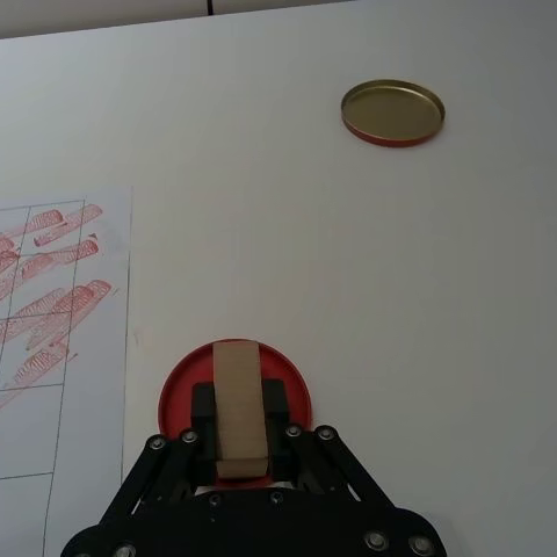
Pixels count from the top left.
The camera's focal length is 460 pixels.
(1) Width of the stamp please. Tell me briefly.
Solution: About 1.7 cm, judging by the image.
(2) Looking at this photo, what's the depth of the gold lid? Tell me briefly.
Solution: About 29.6 cm from the camera.
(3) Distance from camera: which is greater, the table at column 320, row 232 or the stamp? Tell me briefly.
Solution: The table is more distant.
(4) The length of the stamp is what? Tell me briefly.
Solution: That's around 4.9 cm.
